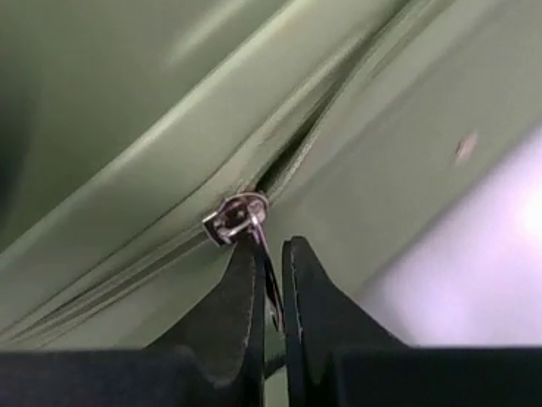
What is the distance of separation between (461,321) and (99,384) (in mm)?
207

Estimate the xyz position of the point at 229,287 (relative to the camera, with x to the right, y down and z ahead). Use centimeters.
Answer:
(-0.8, 1.6, 11.1)

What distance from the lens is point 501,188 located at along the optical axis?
0.226 meters

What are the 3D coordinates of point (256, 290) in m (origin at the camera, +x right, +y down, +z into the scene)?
(-0.003, 0.016, 0.109)

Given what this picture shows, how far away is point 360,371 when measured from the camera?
4.2 centimetres

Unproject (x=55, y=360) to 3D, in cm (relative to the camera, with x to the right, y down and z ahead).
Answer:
(-1.3, 1.0, 3.6)

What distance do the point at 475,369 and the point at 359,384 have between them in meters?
0.011

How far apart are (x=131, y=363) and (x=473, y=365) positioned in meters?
0.022

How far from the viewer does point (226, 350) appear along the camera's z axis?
83 millimetres

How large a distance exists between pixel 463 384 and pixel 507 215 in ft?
0.684

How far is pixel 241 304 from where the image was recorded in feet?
0.336

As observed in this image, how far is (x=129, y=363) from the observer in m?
0.040

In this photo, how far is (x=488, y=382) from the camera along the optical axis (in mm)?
35

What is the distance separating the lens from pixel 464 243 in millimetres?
227

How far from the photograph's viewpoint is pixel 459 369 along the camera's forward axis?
0.116ft

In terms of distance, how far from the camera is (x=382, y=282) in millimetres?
235
